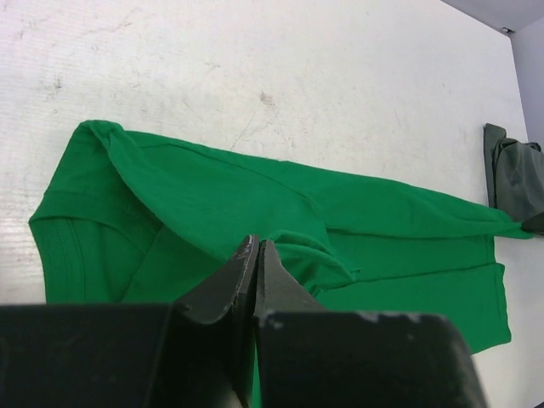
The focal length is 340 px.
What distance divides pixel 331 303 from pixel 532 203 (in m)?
0.45

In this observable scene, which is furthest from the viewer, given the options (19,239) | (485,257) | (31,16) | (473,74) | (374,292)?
(473,74)

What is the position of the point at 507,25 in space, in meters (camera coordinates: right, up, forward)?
(0.510, 0.392, 0.712)

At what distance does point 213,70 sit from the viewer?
336mm

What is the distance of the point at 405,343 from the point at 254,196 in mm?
289

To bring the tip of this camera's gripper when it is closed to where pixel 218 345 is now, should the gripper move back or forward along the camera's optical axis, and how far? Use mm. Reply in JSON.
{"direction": "back", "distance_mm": 103}

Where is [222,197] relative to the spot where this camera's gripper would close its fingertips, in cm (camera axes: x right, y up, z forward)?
(-3.8, 2.6, 15.2)

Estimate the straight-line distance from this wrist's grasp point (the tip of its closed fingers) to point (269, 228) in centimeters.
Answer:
15.8

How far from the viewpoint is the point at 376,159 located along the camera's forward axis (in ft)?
1.43

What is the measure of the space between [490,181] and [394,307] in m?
0.32

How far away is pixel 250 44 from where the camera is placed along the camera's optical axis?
1.193 ft

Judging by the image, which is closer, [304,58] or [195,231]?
[195,231]

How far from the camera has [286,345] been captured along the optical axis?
0.101 ft

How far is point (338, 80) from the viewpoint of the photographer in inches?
16.71

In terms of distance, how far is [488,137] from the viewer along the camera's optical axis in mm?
579

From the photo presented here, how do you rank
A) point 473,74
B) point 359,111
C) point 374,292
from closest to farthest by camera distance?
point 374,292
point 359,111
point 473,74

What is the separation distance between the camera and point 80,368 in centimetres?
3.0

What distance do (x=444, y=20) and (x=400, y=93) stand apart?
0.725ft

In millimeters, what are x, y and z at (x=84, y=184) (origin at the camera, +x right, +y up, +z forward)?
(-144, 18, 257)

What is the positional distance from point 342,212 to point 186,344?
34.2 cm

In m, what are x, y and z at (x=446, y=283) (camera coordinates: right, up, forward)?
(0.245, -0.105, 0.461)

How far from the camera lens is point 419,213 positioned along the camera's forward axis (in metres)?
0.43

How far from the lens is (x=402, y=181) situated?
457 millimetres

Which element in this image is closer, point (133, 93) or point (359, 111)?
point (133, 93)

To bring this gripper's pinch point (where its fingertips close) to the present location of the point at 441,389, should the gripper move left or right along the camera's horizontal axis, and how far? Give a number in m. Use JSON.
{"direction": "right", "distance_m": 0.020}

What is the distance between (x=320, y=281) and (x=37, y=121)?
0.28 metres

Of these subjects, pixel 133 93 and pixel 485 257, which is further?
pixel 485 257
